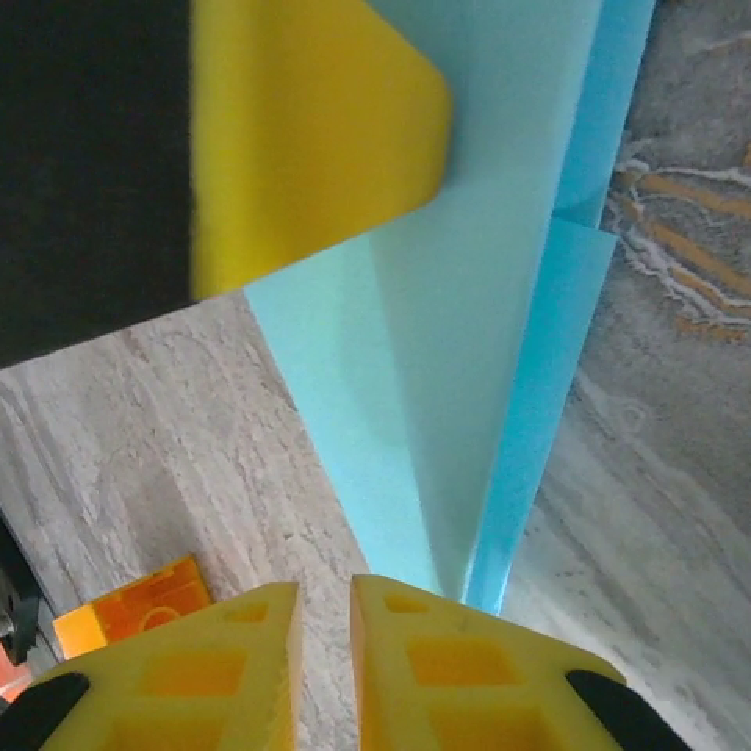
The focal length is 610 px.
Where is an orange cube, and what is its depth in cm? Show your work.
Location: (140, 610)
Opposite edges: (59, 642), (204, 577)
Apparent size = √((204 - 59)² + (642 - 577)²) = 159 px
True size ≈ 4.4 cm
Distance from the camera = focal length × true size / apparent size = 610 × 4.4 / 159 = 16.9 cm
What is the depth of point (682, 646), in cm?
8.4
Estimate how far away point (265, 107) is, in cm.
5.6
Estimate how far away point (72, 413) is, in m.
0.22
